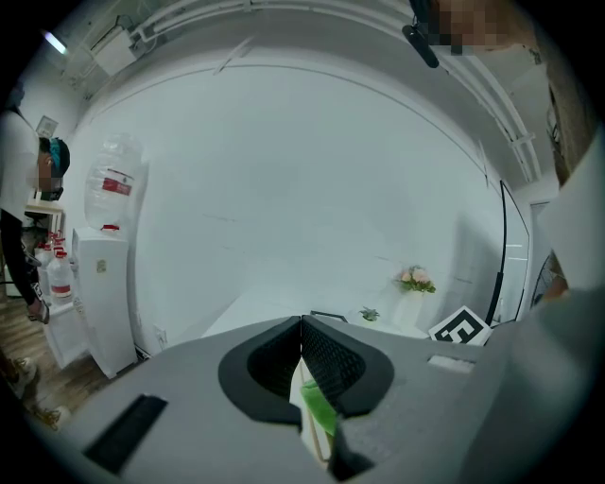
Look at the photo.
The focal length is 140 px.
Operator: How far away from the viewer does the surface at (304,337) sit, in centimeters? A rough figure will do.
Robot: About 9 cm.
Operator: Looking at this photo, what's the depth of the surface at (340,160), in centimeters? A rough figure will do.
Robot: About 61 cm.
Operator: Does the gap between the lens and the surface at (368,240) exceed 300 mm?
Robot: Yes.
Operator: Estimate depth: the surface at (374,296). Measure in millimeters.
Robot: About 617 mm.
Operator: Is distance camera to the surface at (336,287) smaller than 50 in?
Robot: Yes.
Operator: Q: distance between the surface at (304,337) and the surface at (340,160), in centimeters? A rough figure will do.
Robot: About 71 cm.
